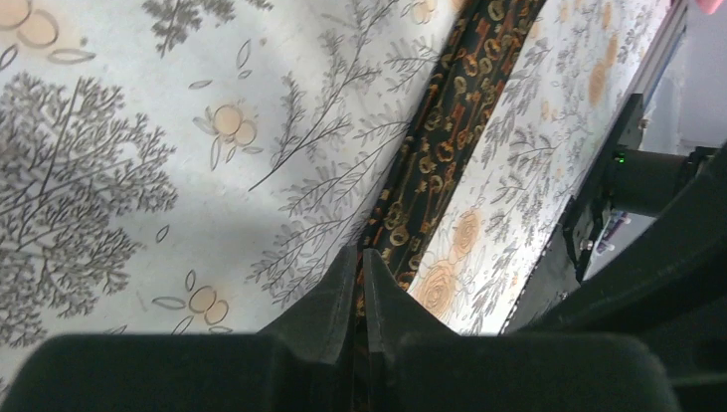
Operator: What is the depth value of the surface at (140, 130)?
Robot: Maybe 4.8 in.
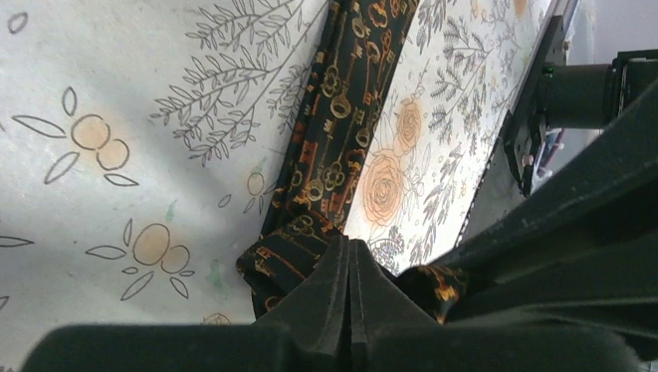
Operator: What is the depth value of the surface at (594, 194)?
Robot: Maybe 4.1 in.
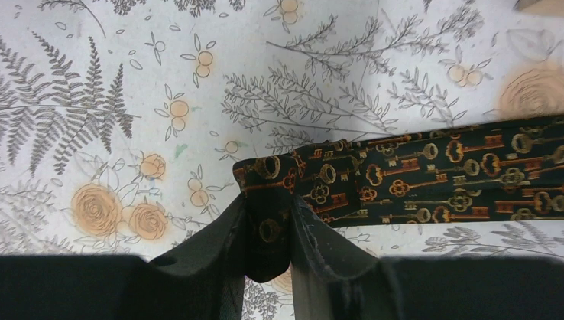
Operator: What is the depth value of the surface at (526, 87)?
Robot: Maybe 7.4 in.
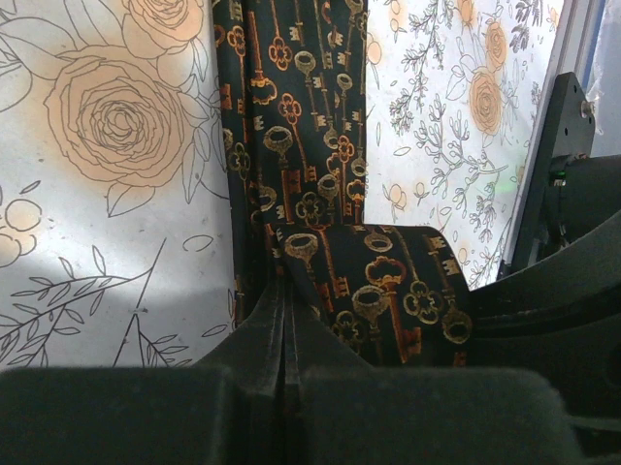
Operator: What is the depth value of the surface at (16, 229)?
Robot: Maybe 4.0 in.
